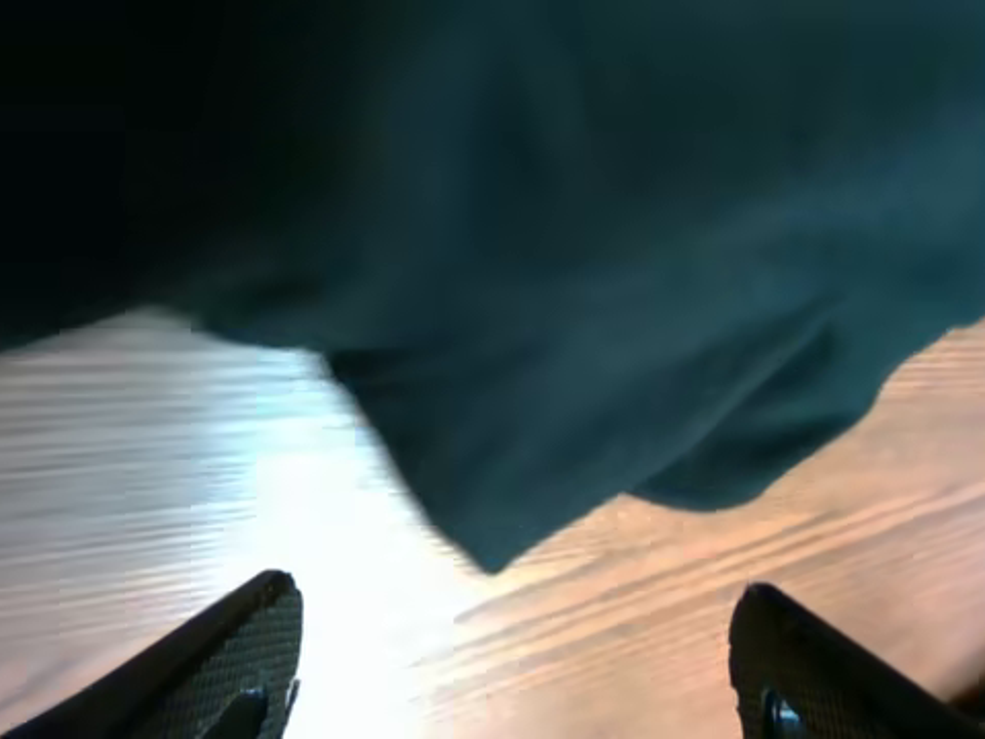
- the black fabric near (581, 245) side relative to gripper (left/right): right
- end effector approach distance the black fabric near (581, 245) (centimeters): 9
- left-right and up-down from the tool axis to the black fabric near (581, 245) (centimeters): 2 to the right, 3 up
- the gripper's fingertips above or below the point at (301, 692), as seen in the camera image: above
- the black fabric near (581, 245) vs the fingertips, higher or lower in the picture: higher
